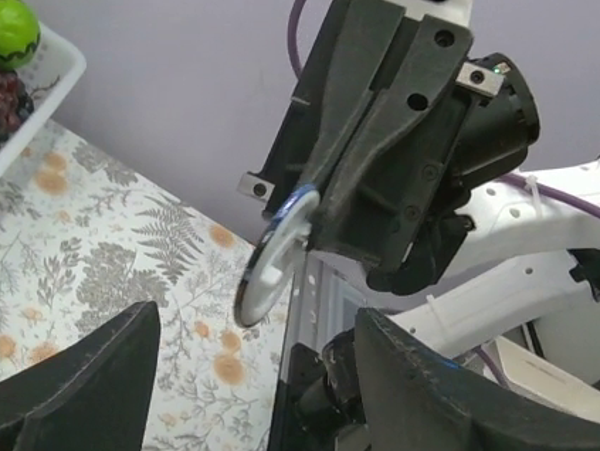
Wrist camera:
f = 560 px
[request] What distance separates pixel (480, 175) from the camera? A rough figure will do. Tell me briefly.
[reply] Roughly 34 centimeters.
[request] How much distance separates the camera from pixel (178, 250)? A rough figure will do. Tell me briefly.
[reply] The depth is 70 centimeters.
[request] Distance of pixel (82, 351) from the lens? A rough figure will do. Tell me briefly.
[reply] Close to 10 centimeters.
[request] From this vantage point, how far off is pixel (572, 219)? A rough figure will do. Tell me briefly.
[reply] Roughly 41 centimeters.
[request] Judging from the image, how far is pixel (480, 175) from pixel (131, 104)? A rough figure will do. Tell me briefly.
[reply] approx 54 centimeters
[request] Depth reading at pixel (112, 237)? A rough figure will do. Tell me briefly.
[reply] Maybe 64 centimeters.
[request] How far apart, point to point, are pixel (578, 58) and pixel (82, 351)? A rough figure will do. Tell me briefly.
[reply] 71 centimeters
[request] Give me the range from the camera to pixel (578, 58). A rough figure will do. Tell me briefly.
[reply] Estimated at 67 centimeters.
